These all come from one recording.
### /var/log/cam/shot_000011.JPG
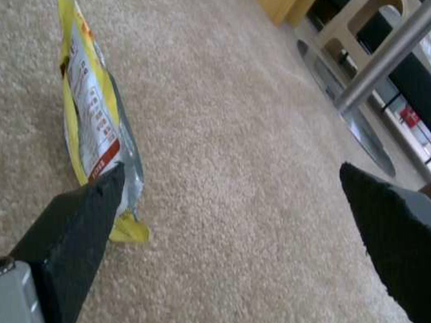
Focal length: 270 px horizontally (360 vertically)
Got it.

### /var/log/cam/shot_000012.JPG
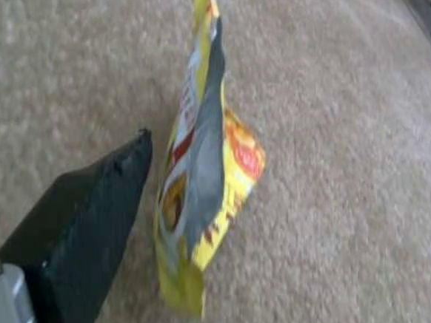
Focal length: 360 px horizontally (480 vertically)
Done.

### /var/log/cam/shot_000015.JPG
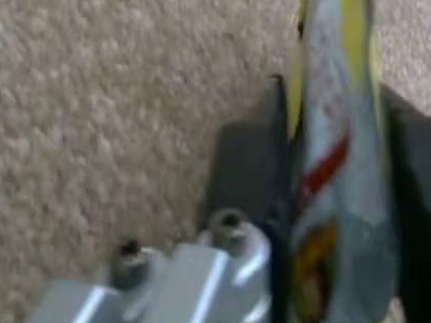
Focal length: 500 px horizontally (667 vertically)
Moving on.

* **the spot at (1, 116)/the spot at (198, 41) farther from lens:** spot at (198, 41)
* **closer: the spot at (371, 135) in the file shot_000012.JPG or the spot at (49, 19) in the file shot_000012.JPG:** spot at (49, 19) in the file shot_000012.JPG
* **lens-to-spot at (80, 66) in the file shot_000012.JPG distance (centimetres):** 18
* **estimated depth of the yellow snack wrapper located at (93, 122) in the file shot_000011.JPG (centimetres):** 14
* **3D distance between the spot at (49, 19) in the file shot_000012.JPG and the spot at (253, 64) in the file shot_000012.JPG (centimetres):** 14
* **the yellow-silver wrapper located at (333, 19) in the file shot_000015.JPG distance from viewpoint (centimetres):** 12
